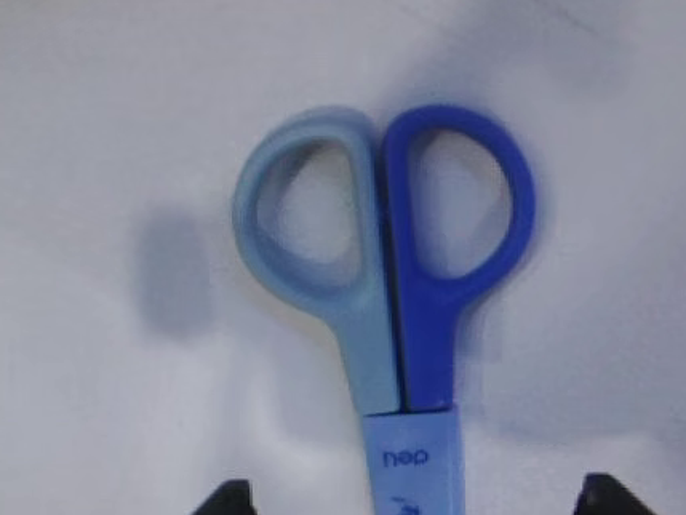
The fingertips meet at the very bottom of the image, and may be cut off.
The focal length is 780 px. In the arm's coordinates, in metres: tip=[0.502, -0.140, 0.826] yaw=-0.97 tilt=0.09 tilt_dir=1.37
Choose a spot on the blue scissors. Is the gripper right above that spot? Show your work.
Blue scissors: at (394, 317)
Going straight down, the gripper lands at: (416, 420)
Offset right in the image ≈ -0.005 m
Offset up in the image ≈ 0.018 m
Image right, in the arm's axes = (cos(yaw), sin(yaw)) = (cos(-0.97), sin(-0.97)) = (0.565, -0.825)
Image up, in the arm's axes = (-sin(yaw), cos(yaw)) = (0.825, 0.565)
Move = offset right × image right + offset up × image up = -0.005 × (0.565, -0.825) + 0.018 × (0.825, 0.565) = (0.012, 0.014) m
Target = tip + move = (0.502, -0.140) + (0.012, 0.014) = (0.514, -0.126) m
Distance to move = √(0.012² + 0.014²) = 0.018 m
Lined up (within 0.02 m)? 0.018 < 0.02, so yes
